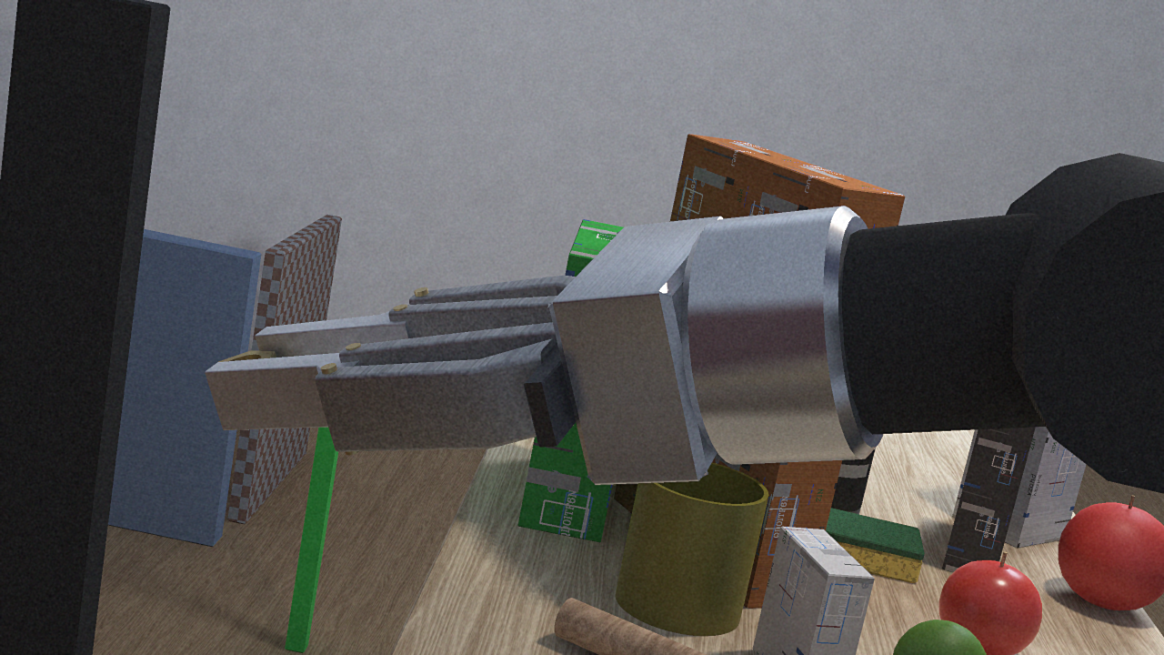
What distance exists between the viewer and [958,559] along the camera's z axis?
1136 mm

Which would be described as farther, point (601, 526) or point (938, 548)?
point (938, 548)

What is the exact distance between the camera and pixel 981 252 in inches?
14.39

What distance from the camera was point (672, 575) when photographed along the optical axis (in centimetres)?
93.1

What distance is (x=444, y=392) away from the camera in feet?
1.331

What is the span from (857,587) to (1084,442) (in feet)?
1.753

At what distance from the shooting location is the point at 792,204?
0.976 m

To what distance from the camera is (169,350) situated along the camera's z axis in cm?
308.4

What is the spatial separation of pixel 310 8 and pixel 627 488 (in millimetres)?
2963

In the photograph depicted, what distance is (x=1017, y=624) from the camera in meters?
0.963

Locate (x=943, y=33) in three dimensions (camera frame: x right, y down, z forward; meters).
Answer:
(1.106, -0.900, 4.568)

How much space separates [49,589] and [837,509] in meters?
1.450

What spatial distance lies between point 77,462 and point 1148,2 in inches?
153.50

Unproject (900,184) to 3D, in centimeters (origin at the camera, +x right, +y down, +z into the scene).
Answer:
(99.6, -44.8, 466.6)

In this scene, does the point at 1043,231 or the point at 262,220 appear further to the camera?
the point at 262,220

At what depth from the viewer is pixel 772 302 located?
374mm

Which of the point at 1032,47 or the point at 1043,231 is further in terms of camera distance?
the point at 1032,47

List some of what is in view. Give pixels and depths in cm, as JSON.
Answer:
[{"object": "box", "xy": [812, 597], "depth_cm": 86.7}, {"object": "mug", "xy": [692, 551], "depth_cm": 92.6}]
